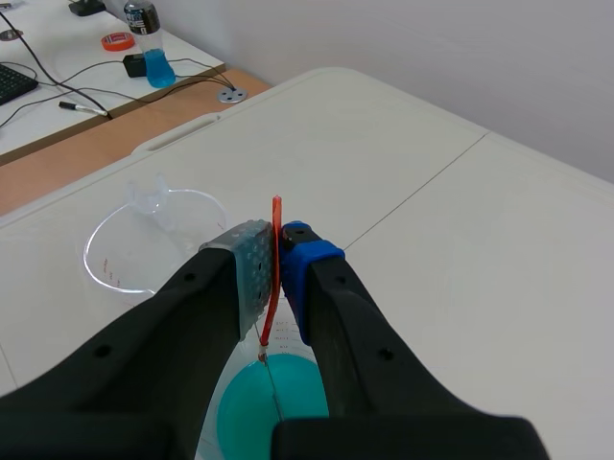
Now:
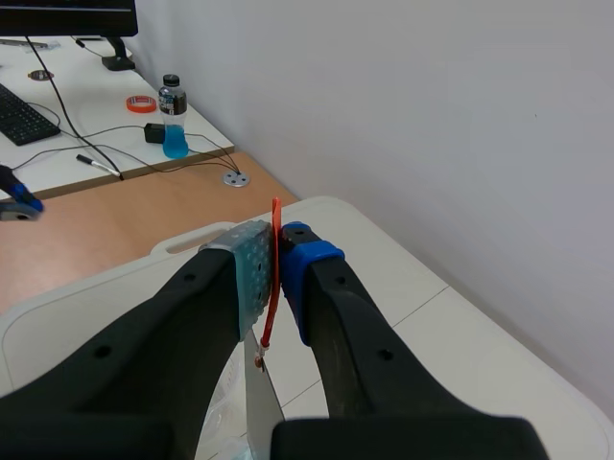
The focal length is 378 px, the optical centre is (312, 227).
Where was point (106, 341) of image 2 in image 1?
on the gripper
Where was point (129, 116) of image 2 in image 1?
[106, 55]
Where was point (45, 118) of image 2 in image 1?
[20, 73]
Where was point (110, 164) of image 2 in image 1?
[95, 104]
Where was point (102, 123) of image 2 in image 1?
[80, 68]
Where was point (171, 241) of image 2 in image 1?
[152, 141]
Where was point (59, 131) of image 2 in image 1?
[36, 84]
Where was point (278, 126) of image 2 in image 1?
[264, 21]
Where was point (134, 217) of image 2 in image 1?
[129, 151]
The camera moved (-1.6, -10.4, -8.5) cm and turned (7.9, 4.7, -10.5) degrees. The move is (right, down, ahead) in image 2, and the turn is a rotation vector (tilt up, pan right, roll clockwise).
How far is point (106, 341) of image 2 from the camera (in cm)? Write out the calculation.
Same point in image 1: it moves with the camera, so can't triangulate
Depth ≈ 6.6 cm
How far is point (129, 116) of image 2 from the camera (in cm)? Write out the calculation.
Same point in image 1: (106, 55)
Lens distortion: small
With the camera's turn undone = (106, 55) rotated by (-7.9, -4.7, 10.5) degrees = (108, 72)
Disparity in y = 72 − 116 = -44 px
Pixels from centre = 72 − 227 = -155 px
Depth = (focal length × move down − pixels from centre × move ahead) ÷ disparity = (378 × (-10.4) − (-155) × (-8.5)) ÷ (-44) = (-3931.2 − 1317.5) ÷ (-44) = -5248.7 ÷ (-44) = 119.3 cm
